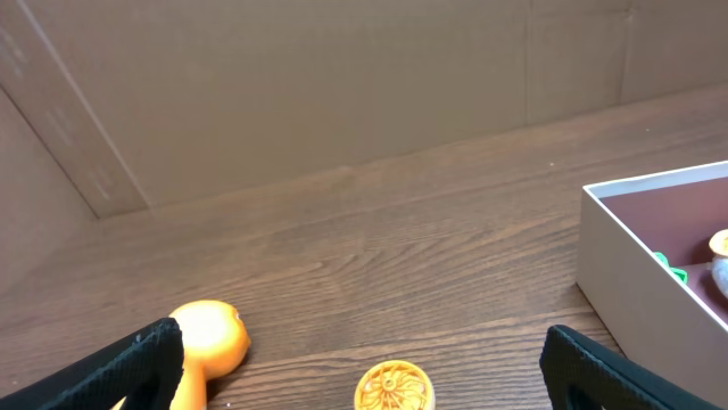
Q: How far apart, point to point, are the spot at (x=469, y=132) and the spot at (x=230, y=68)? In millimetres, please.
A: about 373 mm
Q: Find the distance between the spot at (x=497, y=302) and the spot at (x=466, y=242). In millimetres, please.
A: about 86 mm
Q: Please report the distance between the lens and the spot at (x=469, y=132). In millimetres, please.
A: about 588 mm
